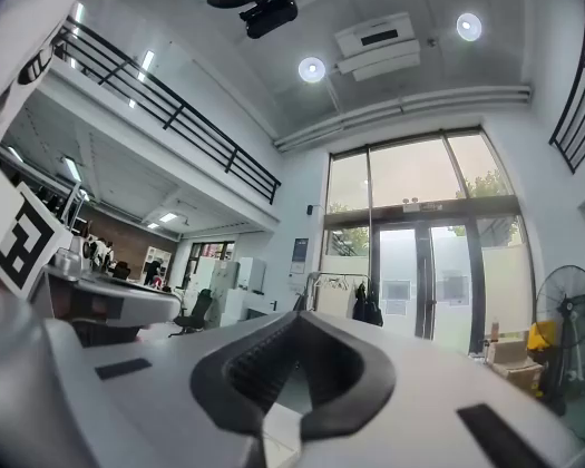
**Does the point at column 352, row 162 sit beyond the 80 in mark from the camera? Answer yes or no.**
yes

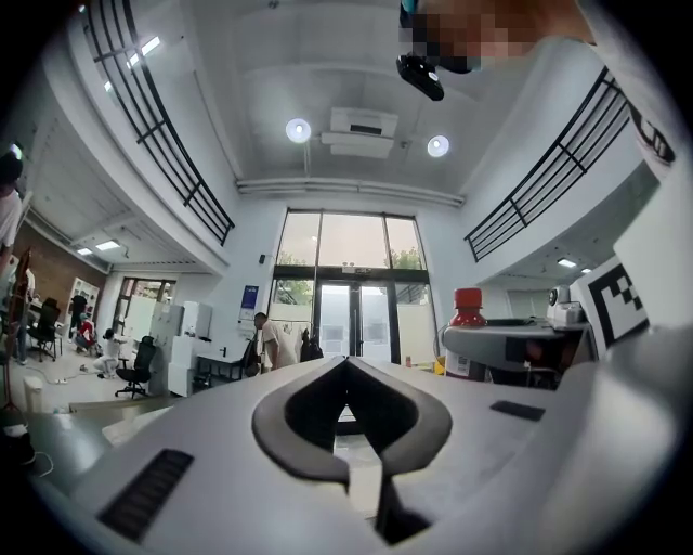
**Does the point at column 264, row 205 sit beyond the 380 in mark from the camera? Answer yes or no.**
no

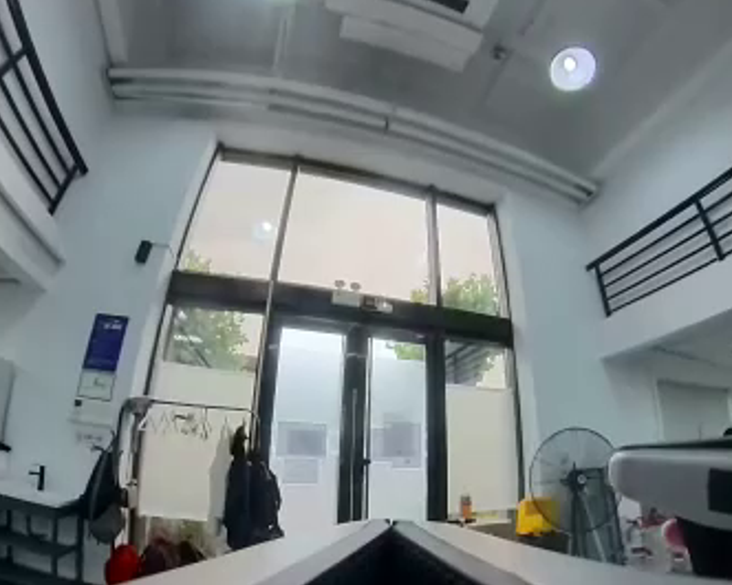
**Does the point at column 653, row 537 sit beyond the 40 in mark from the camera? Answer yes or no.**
yes

